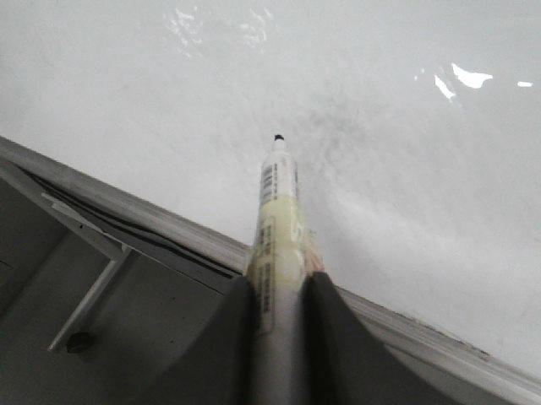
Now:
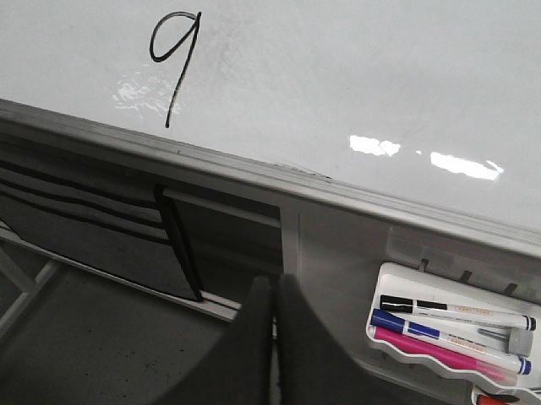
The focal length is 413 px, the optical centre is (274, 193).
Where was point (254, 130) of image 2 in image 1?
[370, 262]
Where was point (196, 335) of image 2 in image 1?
hidden
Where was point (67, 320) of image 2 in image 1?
[152, 286]
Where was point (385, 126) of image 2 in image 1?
out of view
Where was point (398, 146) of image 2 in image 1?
out of view
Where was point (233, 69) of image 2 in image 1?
[344, 177]
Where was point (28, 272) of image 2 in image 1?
[115, 242]
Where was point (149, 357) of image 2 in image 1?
hidden
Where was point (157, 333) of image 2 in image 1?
hidden
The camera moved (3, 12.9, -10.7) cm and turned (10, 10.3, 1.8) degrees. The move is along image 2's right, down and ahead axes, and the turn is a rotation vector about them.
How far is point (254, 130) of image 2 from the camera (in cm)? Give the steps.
In image 1: (370, 262)
Lens distortion: small
Without the rotation = (370, 262) rotated by (-10, -10.3, -1.8) degrees = (300, 334)
Parallax in y = 334 - 130 = 204 px
Pixels from centre = 334 - 193 = 141 px
Depth = (focal length · move down - pixels from centre · move ahead) / parallax = (413 · 12.9 - 141 · (-10.7)) / 204 = (5327.7 - (-1508.7)) / 204 = 6836.4 / 204 = 33.5 cm
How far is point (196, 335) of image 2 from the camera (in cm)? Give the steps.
In image 1: hidden, so can't triangulate
Depth ≈ 110.9 cm
